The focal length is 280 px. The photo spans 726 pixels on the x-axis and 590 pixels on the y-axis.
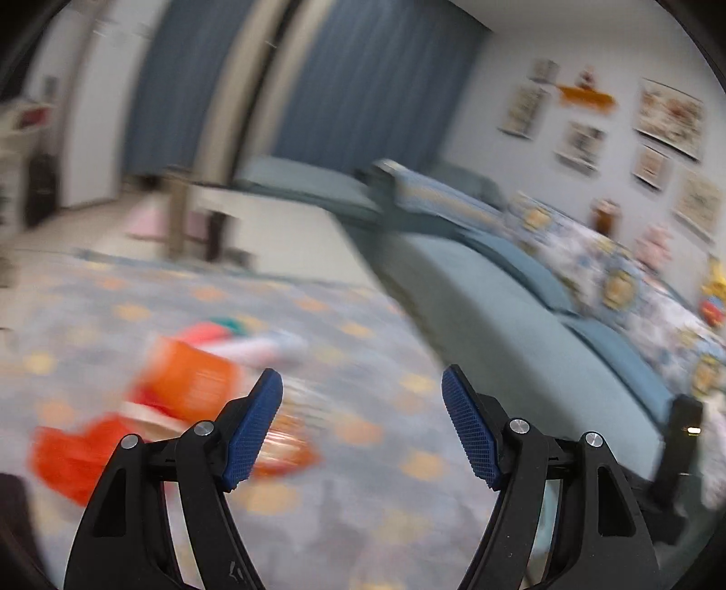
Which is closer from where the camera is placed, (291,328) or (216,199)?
(291,328)

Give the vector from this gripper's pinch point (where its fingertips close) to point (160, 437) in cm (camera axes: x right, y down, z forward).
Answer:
(-17.8, 8.5, 4.5)

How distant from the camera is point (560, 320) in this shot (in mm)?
829

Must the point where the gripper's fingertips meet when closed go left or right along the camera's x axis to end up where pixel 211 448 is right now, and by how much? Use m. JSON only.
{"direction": "left", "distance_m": 0.045}

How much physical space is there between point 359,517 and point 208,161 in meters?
2.345

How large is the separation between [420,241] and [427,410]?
2.814 feet

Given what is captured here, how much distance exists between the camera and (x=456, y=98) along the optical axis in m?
2.019

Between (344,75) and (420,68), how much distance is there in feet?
2.293

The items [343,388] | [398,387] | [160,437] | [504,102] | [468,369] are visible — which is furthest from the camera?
[504,102]

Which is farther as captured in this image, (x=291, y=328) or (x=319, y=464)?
(x=291, y=328)

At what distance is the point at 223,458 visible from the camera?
6.5 centimetres

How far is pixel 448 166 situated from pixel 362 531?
7.841 ft

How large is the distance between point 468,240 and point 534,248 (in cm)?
33.6

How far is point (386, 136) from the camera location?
2099 mm

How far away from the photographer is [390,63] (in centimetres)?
169.9

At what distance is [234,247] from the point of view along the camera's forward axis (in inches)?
24.02

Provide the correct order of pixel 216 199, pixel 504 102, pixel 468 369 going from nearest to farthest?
1. pixel 468 369
2. pixel 216 199
3. pixel 504 102

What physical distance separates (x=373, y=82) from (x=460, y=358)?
2207 mm

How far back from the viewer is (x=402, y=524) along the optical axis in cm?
22.4

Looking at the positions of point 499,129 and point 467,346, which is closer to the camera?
point 467,346

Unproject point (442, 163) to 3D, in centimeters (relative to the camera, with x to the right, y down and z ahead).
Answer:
(68.0, -119.0, 214.3)

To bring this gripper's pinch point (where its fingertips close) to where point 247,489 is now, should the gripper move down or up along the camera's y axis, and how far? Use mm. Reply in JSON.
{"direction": "down", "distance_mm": 149}

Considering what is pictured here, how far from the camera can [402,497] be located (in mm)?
254

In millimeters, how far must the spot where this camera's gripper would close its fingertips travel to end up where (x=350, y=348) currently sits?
324

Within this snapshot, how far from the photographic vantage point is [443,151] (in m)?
2.290

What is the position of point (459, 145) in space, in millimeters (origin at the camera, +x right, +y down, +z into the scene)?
(855, -1382, 2099)

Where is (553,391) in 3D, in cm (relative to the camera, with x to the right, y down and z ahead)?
(45.4, 21.7, 52.8)
